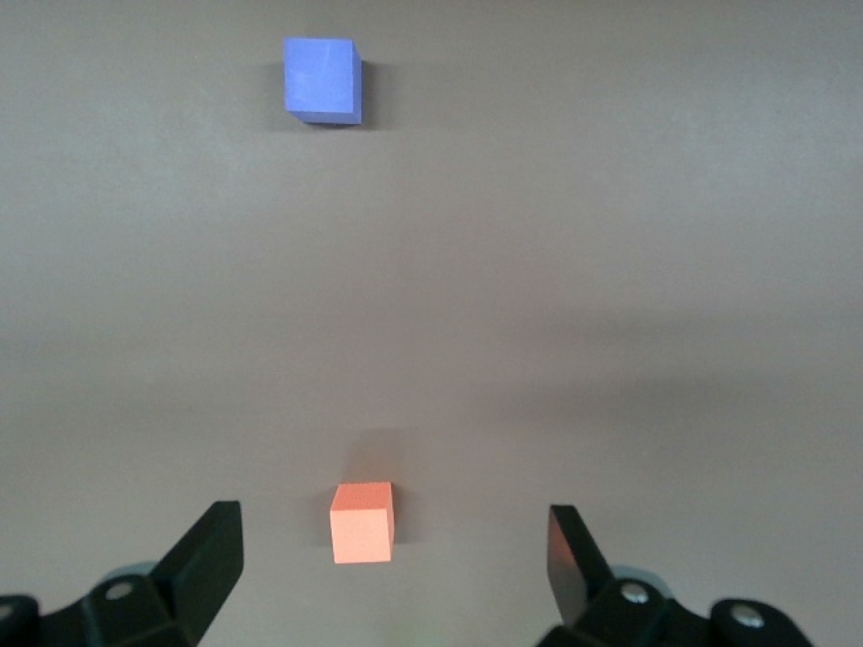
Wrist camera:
Q1. If this image were a map with north pointing up, which of the orange block @ [360, 522] or the purple block @ [322, 80] would lie further north?
A1. the purple block

Q2. Reading the photo as a north-up map, which of the purple block @ [322, 80] or the orange block @ [360, 522] would you reach first when walking in from its southern edge?
A2. the orange block

Q3. Which direction, right or left, do you sweep the orange block @ [360, 522] to get it farther from the gripper, as the camera sees it?
A3. left

